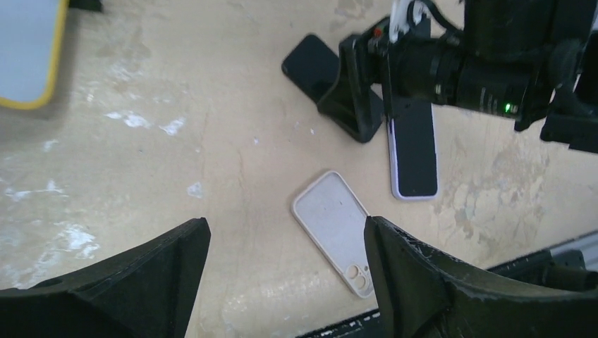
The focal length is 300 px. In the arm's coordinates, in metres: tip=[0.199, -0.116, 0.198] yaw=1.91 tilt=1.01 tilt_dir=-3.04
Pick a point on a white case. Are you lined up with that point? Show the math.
White case: at (331, 229)
Spot straight below the gripper: (231, 217)
Gap right in the picture ≈ 0.119 m
Gap up in the picture ≈ -0.014 m
Picture right, in the arm's axes = (cos(yaw), sin(yaw)) = (cos(1.91), sin(1.91)) = (-0.333, 0.943)
Picture up, in the arm's axes = (-sin(yaw), cos(yaw)) = (-0.943, -0.333)
Move = gap right * picture right + gap up * picture up = 0.119 * (-0.333, 0.943) + (-0.014) * (-0.943, -0.333) = (-0.026, 0.117) m
Goal = tip + move = (0.199, -0.116) + (-0.026, 0.117) = (0.173, 0.001) m
Length of the move = sqrt((-0.026)^2 + 0.117^2) = 0.120 m
Lined up (within 0.02 m)? 0.120 >= 0.02, so no
